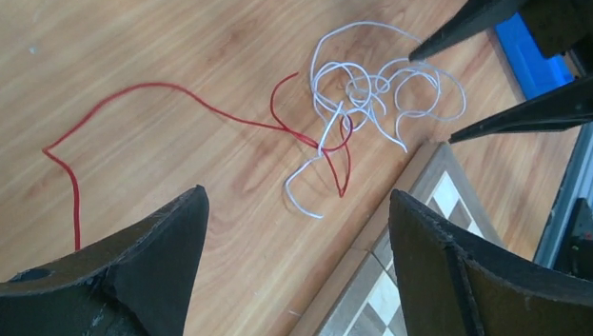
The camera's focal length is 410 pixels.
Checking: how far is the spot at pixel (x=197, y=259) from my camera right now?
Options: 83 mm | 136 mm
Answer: 136 mm
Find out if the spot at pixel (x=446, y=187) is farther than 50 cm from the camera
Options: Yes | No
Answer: No
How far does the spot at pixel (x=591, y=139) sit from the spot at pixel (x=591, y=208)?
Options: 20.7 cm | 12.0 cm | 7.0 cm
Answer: 12.0 cm
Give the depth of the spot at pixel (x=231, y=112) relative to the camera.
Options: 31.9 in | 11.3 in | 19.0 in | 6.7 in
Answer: 11.3 in
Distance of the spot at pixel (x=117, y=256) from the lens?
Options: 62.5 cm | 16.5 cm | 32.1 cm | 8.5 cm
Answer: 8.5 cm
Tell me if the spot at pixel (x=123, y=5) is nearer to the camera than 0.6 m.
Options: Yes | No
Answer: Yes
